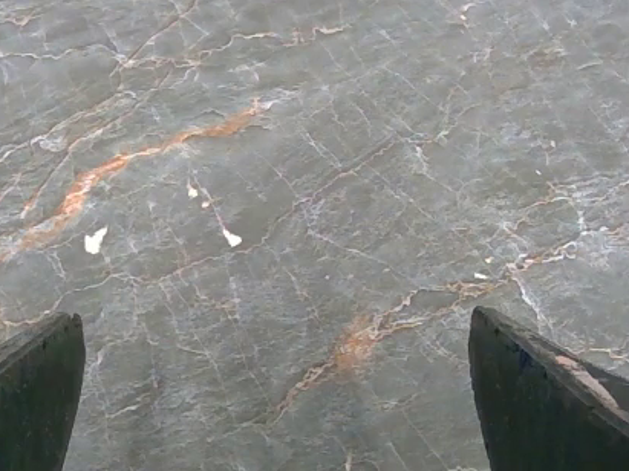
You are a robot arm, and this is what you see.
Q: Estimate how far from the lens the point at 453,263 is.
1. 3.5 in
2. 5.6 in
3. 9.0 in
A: 3
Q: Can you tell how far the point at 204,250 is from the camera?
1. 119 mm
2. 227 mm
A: 2
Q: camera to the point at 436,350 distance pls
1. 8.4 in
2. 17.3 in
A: 1
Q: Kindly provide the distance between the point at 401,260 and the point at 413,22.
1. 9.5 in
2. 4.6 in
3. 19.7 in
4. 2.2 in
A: 2
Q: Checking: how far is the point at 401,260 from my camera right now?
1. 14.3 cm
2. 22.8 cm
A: 2
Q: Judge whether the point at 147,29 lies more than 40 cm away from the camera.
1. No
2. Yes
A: 1
